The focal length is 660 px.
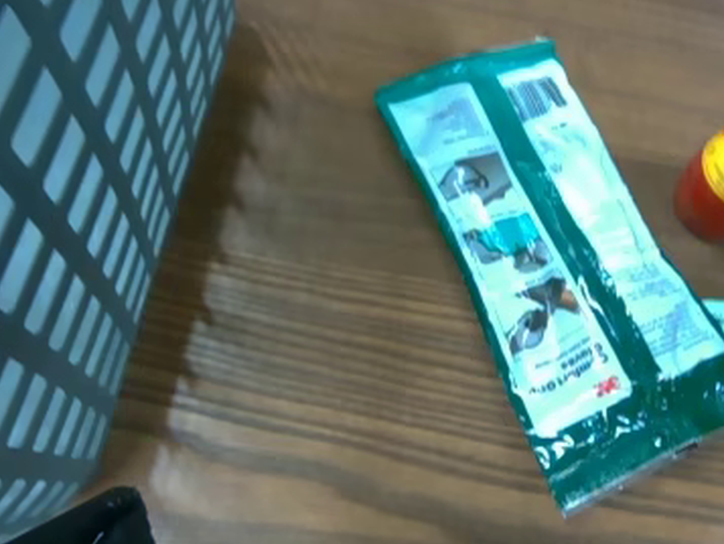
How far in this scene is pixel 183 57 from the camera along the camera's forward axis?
0.345 meters

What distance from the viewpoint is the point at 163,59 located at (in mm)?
316

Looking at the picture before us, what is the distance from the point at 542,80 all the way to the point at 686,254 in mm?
156

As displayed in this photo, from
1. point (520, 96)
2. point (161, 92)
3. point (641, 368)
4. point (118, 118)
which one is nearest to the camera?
point (118, 118)

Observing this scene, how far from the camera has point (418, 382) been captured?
0.383 m

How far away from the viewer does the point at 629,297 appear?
0.370m

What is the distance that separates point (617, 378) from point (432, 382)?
106 millimetres

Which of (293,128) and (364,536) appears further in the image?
(293,128)

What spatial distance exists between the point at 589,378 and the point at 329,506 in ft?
0.521

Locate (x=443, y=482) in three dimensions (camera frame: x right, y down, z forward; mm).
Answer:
(45, 117, 362)

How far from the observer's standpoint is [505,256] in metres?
0.395

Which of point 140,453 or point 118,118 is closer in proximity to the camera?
point 118,118

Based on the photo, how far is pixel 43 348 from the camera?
25.7cm

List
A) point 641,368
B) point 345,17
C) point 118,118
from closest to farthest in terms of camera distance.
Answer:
1. point 118,118
2. point 641,368
3. point 345,17

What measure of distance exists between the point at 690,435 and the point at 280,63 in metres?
0.352

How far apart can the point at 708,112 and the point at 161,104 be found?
14.90 inches

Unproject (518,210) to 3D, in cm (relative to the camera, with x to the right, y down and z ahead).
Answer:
(9.8, -3.9, 40.6)

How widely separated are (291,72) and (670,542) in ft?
1.253

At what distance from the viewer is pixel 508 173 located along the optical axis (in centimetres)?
41.8

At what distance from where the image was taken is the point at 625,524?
1.155 feet

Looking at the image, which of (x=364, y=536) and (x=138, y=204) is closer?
(x=138, y=204)

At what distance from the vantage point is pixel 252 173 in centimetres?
43.2

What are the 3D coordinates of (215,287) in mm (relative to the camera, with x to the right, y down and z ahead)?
(-83, 9, 403)
